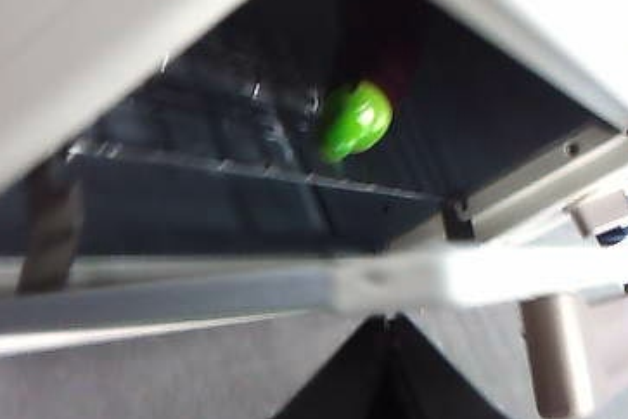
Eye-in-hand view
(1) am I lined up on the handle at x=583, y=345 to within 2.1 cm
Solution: Nope
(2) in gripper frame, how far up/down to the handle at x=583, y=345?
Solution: The gripper should go 2.7 cm down.
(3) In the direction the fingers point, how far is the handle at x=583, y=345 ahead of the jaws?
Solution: That'd be 5.0 cm.
